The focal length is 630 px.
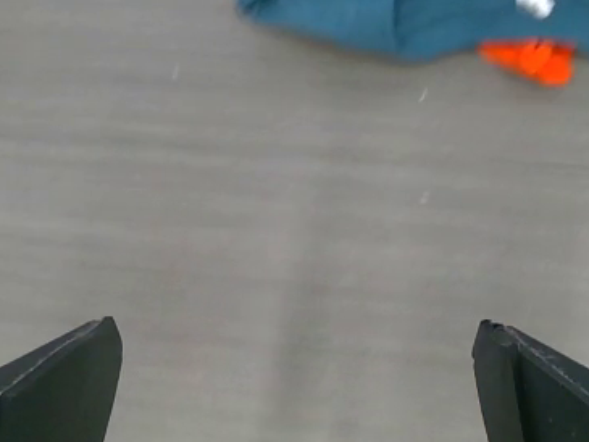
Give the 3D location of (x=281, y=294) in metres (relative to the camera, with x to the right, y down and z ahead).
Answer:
(-0.007, 0.042, 0.356)

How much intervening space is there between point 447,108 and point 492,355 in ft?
0.831

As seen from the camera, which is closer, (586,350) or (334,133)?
(586,350)

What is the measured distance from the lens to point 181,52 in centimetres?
41.1

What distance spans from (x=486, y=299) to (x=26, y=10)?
35.3cm

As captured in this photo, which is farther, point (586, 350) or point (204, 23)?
point (204, 23)

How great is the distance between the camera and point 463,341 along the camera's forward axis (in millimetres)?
333

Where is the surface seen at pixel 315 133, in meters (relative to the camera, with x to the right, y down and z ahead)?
(0.013, -0.052, 0.381)

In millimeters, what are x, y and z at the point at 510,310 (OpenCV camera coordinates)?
(116, 48, 334)

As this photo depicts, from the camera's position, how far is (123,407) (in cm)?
35.1

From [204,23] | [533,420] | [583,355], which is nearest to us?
[533,420]

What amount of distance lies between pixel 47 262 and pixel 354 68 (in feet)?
0.719

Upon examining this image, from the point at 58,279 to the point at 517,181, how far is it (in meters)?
0.273

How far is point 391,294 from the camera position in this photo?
347mm

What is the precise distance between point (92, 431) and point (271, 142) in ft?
0.887

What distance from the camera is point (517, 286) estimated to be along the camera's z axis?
338 mm

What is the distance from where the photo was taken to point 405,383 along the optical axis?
332 mm

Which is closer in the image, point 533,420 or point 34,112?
point 533,420

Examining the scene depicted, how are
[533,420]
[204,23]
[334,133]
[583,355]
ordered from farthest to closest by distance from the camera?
[204,23] → [334,133] → [583,355] → [533,420]

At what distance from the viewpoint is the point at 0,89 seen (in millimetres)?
424

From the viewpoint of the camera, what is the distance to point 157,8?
42.3cm

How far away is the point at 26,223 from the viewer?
39.3 cm

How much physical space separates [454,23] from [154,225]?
0.209 m
